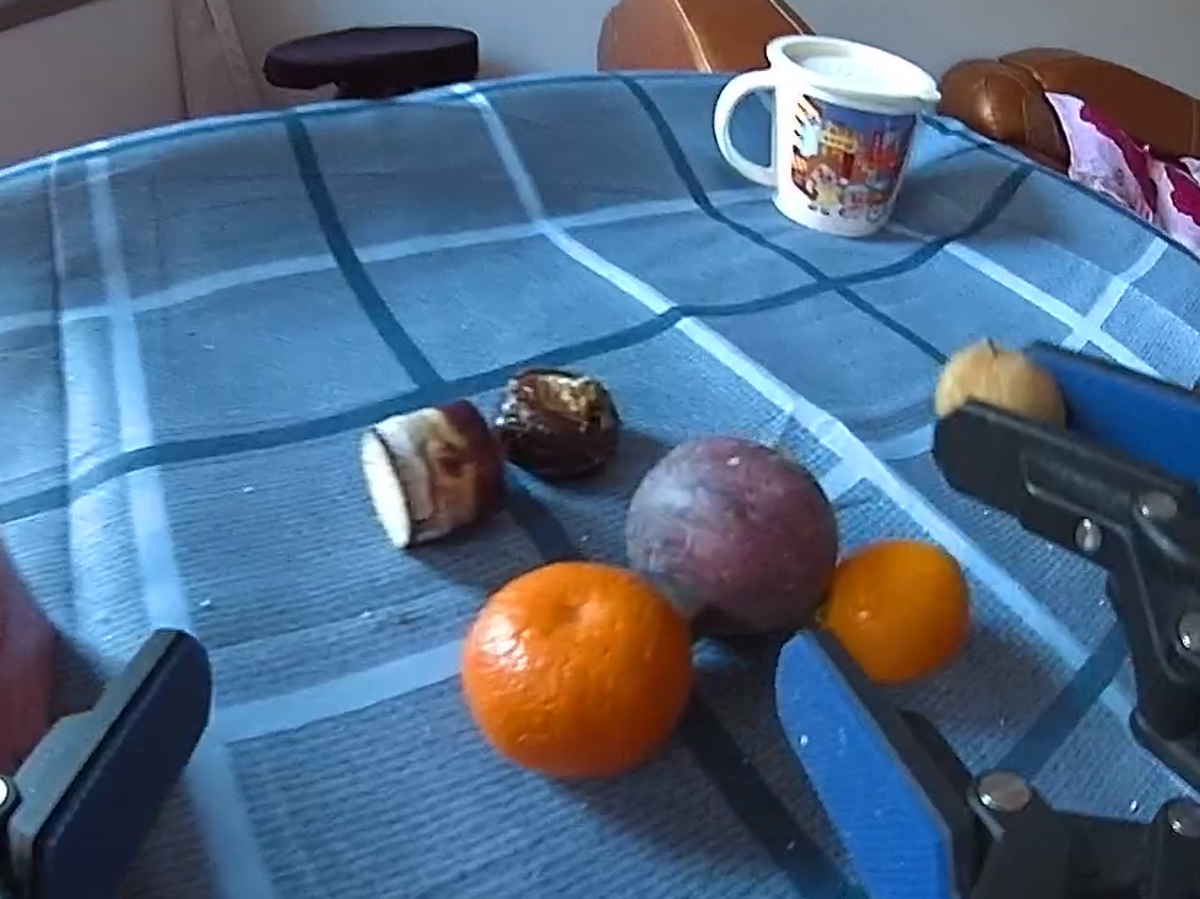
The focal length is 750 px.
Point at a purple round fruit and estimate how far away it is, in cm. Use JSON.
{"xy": [731, 535], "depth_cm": 15.1}
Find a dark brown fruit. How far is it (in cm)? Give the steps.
Location: (557, 424)
Edges: (548, 481), (568, 372)
Size in pixels = √((568 − 548)² + (481 − 372)²) = 111 px
Real size ≈ 3.4 cm
Depth = focal length × real size ÷ size in pixels = 750 × 3.4 ÷ 111 = 23.0 cm
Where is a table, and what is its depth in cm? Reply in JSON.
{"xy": [269, 277], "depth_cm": 31.2}
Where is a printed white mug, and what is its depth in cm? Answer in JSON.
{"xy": [839, 149], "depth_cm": 34.8}
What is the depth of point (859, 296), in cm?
32.7
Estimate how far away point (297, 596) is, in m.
0.187
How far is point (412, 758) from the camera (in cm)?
15.2
